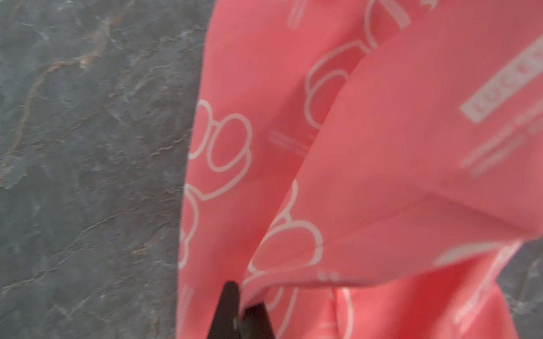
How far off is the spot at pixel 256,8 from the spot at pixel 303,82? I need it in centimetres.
4 cm or so.
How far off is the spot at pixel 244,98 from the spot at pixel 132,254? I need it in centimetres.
10 cm or so.
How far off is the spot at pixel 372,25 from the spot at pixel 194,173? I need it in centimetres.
11 cm or so.
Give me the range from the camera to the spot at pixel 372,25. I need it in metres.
The depth is 0.13 m.
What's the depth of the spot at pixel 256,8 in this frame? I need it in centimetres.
It's about 15 cm away.
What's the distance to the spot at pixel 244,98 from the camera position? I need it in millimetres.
Looks like 145 mm.
